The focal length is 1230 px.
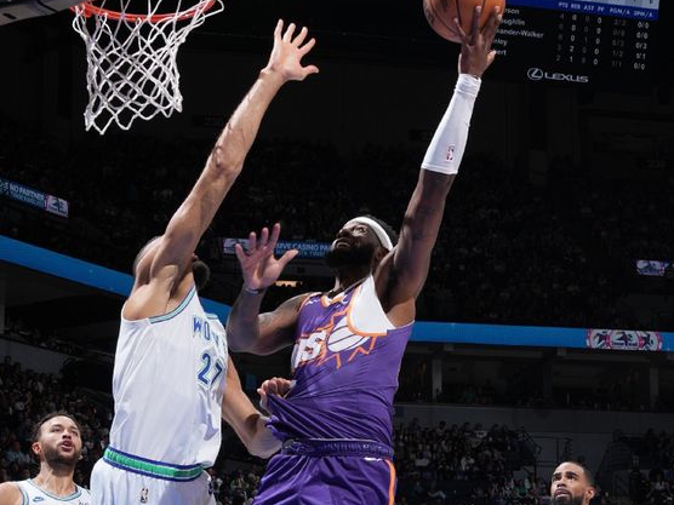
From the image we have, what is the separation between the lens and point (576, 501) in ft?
24.3

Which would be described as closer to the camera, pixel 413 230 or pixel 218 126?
pixel 413 230

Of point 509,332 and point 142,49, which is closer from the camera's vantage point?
point 142,49

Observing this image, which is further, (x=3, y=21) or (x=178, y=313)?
(x=3, y=21)

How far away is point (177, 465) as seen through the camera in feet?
14.5

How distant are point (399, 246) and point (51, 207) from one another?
22.0 metres

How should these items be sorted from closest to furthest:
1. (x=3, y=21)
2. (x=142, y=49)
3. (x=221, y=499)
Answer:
(x=3, y=21), (x=142, y=49), (x=221, y=499)

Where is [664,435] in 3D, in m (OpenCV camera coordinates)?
(7.58, 4.23, 28.24)

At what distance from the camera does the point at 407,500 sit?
927 inches

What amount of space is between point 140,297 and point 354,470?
1022 mm

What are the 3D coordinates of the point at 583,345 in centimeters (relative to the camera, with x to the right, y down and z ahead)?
(570, 216, 2824)

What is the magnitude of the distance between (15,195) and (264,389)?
21.1 metres

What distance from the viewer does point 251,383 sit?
1096 inches

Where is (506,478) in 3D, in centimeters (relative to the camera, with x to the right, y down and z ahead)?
(352, 472, 2554)

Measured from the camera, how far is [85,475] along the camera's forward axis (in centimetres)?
1853

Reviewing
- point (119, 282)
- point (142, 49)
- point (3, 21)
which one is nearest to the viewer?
point (3, 21)

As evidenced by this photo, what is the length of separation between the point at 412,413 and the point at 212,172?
972 inches

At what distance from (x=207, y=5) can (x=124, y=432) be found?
305 centimetres

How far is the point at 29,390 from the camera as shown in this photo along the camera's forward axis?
854 inches

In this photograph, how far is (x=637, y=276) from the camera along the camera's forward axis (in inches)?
1194

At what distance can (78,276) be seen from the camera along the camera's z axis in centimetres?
2399

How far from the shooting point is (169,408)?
4468mm

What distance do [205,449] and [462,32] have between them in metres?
1.83
